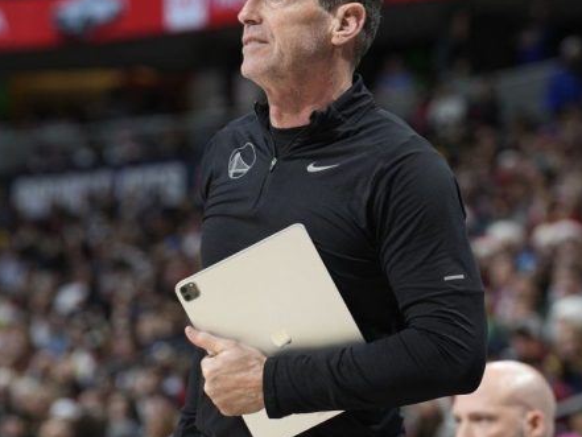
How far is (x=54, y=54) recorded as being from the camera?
148 feet

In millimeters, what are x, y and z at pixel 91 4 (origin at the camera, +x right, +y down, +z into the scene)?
(-2940, -3154, 40028)

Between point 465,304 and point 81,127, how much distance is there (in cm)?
3918

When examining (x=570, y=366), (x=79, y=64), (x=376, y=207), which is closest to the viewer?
(x=376, y=207)

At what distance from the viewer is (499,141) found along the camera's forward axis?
2706cm

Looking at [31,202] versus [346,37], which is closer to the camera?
[346,37]

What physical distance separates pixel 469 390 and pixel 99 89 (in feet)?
158

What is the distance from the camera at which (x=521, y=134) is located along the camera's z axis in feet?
86.9

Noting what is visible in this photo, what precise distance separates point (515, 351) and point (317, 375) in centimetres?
1016

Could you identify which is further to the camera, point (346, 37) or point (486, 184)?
point (486, 184)

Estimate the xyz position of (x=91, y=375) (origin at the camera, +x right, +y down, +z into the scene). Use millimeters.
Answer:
(-1628, 1283, 22191)

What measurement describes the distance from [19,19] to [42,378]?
20.5m

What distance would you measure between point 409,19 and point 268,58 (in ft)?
116

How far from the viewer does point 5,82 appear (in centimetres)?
5199

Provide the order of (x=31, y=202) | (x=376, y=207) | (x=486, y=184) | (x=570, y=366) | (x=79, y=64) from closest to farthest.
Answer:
(x=376, y=207), (x=570, y=366), (x=486, y=184), (x=31, y=202), (x=79, y=64)

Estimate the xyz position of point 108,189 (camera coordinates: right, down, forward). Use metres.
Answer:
(-2.47, -0.39, 36.81)

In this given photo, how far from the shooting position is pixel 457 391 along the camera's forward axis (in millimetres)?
3987

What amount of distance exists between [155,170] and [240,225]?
32.4m

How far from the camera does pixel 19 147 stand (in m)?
43.4

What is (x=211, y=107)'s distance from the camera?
140 feet

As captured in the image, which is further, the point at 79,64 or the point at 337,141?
the point at 79,64

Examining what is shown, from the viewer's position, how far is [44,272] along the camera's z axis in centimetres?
3072

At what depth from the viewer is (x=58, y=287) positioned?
29.6 meters
